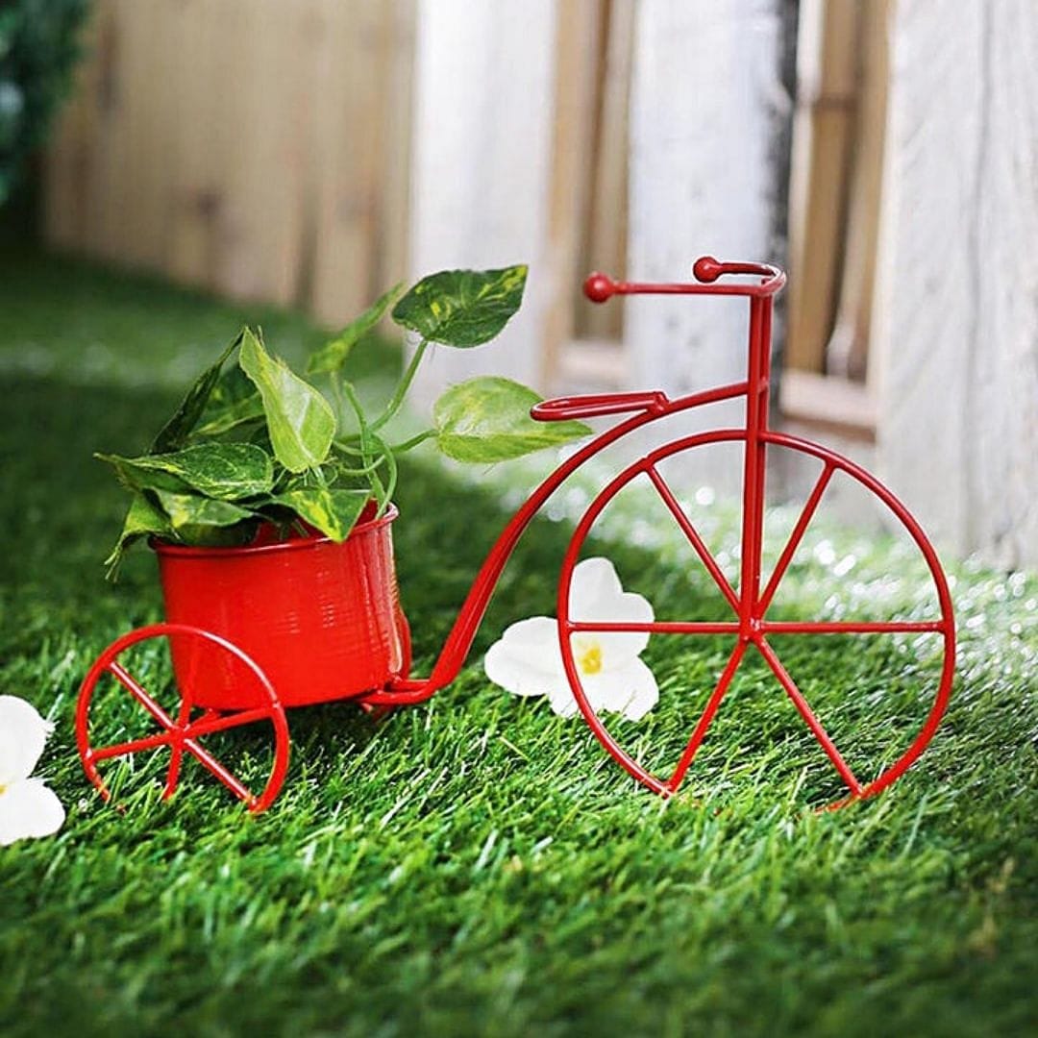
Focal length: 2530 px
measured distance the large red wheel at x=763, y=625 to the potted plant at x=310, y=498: 15.4 cm
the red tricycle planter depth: 83.9 cm
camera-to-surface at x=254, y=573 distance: 82.3 cm
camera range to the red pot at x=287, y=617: 82.6 cm
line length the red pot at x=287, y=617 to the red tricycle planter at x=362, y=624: 2.7 cm
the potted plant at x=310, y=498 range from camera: 80.6 cm
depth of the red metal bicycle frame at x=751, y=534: 81.3 cm
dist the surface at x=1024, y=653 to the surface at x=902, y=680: 5.8 cm
